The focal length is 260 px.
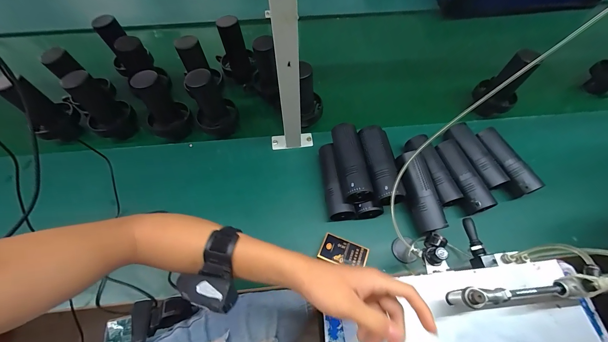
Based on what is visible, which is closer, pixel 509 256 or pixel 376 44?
pixel 509 256

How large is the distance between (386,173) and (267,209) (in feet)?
0.862

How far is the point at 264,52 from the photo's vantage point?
59.6cm

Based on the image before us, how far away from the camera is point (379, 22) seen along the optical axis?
1036 millimetres

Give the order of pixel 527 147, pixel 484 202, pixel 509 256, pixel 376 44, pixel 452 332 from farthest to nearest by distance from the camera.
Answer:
pixel 376 44 → pixel 527 147 → pixel 484 202 → pixel 509 256 → pixel 452 332

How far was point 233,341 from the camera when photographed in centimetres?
42.8

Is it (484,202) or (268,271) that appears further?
(484,202)

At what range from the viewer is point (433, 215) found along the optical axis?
49.7 centimetres

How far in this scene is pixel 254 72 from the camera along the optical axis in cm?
71.6

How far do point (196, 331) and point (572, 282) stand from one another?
0.537 meters

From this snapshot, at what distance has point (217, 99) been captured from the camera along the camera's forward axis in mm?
641

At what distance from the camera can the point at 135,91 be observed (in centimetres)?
66.0

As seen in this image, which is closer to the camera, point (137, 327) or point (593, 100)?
point (137, 327)

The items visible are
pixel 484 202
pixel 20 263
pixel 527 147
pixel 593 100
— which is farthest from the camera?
pixel 593 100

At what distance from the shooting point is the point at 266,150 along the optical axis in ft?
2.046

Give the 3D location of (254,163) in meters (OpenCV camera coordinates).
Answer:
(-0.115, -0.017, 0.599)

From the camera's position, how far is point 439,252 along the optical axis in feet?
1.278

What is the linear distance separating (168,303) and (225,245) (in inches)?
10.07

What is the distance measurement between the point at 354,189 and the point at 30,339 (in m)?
1.477

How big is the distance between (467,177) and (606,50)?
0.640 metres

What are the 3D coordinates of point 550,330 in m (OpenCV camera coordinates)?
(0.318, 0.206, 0.334)

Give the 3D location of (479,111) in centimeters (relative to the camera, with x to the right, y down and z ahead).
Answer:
(46.7, -15.7, 68.9)

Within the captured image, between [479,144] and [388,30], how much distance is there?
0.707m
